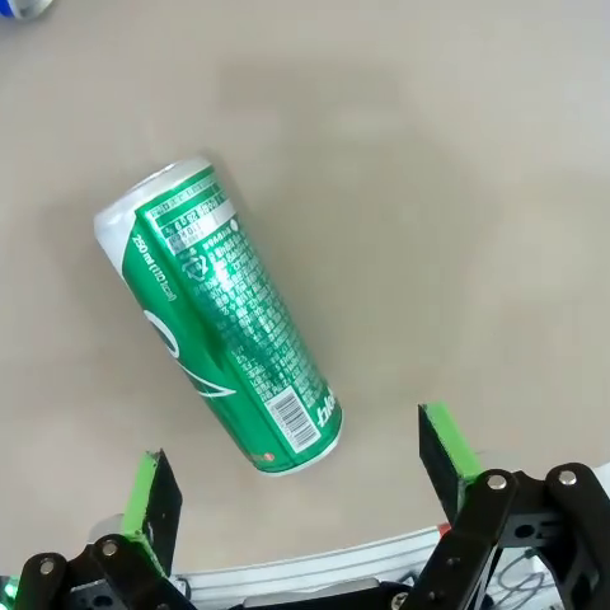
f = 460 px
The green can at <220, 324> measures 0.05 meters across.
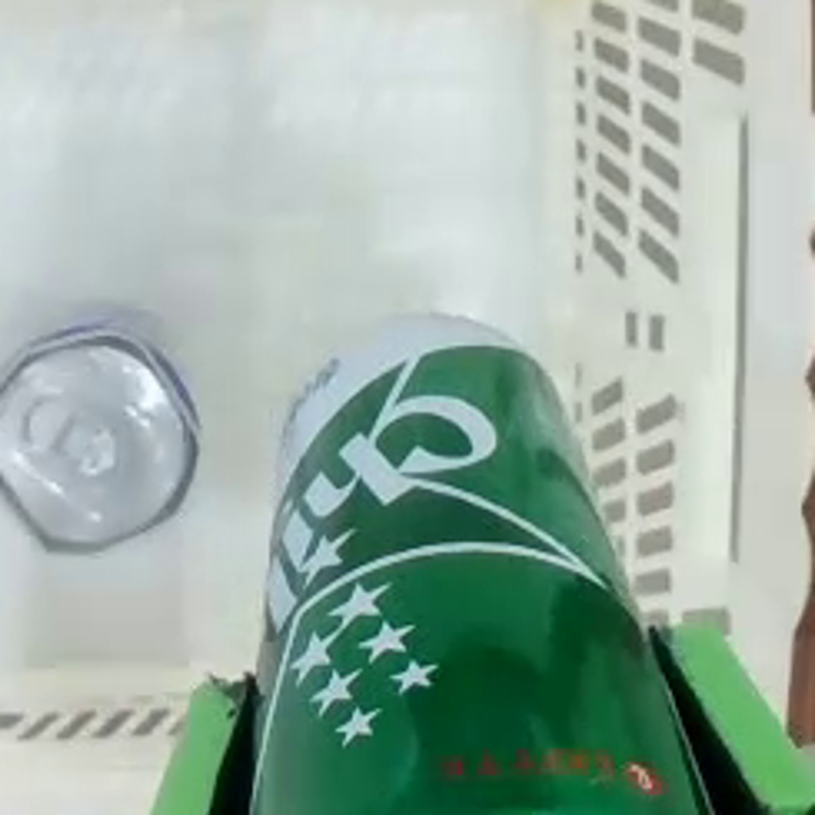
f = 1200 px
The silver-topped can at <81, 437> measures 0.07 meters across.
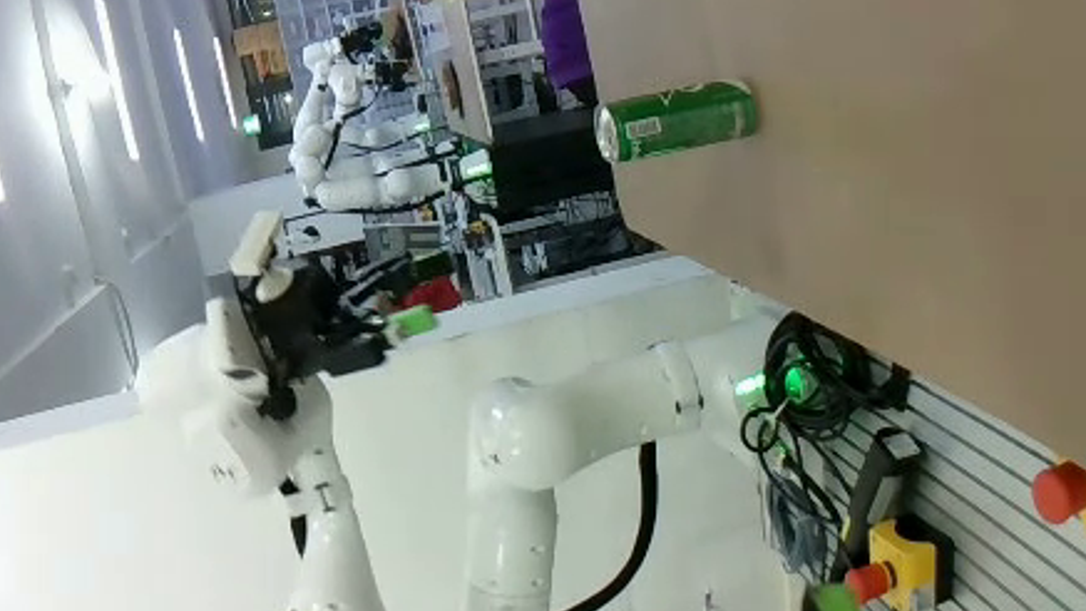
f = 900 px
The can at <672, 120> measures 0.05 meters across.
